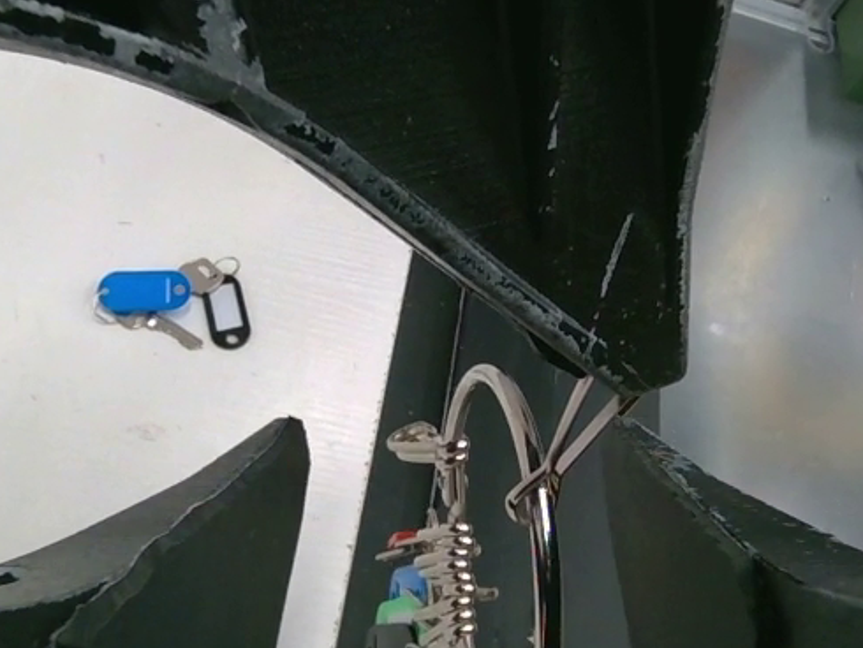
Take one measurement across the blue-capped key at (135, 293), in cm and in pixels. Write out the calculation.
Actual size ≈ 4.8 cm
Edge pixels: (99, 293), (191, 293)
Size in the image = 191 − 99 = 92 px
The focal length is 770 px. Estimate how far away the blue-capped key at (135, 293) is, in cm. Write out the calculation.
Depth = focal length × actual size ÷ size in the image = 770 × 4.8 ÷ 92 = 40.2 cm
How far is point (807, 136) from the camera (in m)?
0.635
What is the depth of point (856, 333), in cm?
54.3
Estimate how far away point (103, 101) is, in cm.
47.9
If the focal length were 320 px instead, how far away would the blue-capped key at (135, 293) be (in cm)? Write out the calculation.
Depth = focal length × actual size ÷ size in the image = 320 × 4.8 ÷ 92 = 16.7 cm
